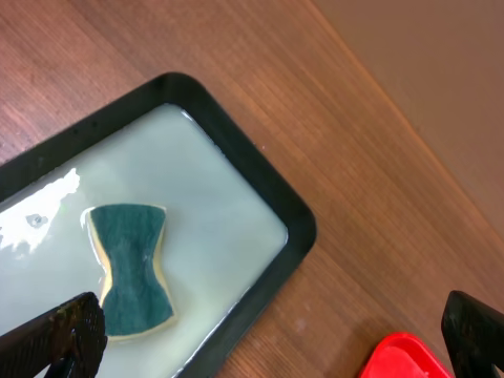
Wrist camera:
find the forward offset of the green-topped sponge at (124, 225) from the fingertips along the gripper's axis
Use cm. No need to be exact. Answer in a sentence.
The approach depth from the fingertips to the green-topped sponge at (124, 225) is about 13 centimeters.

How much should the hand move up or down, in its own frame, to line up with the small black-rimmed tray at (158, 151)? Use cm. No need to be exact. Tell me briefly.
Move the gripper 3 centimeters down.

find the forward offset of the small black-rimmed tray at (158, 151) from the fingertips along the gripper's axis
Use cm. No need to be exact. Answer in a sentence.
The approach depth from the fingertips to the small black-rimmed tray at (158, 151) is about 20 centimeters.

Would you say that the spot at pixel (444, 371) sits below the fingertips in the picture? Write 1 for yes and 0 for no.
1.

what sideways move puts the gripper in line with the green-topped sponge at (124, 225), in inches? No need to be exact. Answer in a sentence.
Lining my fingers up with the green-topped sponge at (124, 225) takes a sideways move of 4 inches left.

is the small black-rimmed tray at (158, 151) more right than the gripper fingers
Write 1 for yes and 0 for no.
0

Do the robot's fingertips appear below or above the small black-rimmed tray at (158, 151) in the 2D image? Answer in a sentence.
In the 2D image, the robot's fingertips are below the small black-rimmed tray at (158, 151).

